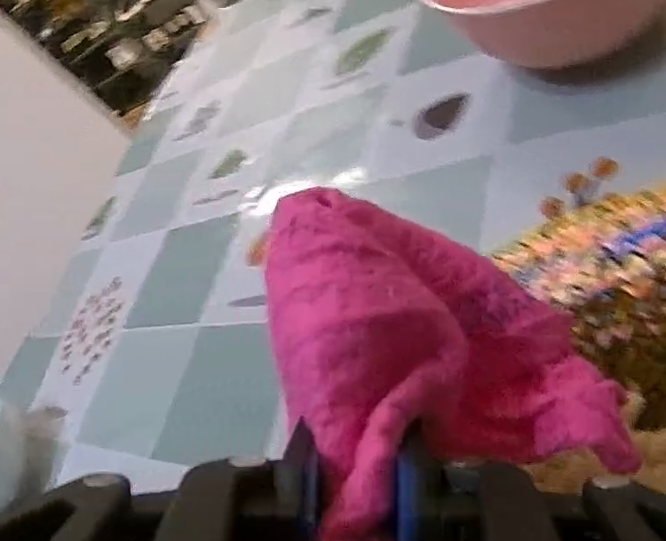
Prompt: Which is the more distant of the point at x=282, y=18 and the point at x=409, y=27?
Response: The point at x=282, y=18 is further.

Prompt: The point at x=351, y=465 is how far from the camera?
Response: Estimated at 4.2 inches.

Prompt: What's the straight distance from the point at x=665, y=167 over to the point at x=282, y=18?
Response: It comes to 20.9 inches.

Prompt: How far is the point at x=351, y=465 from the point at x=431, y=38?
Response: 17.4 inches

Prompt: what is distance of the point at x=665, y=167 to the camera
Response: Maybe 11.3 inches.

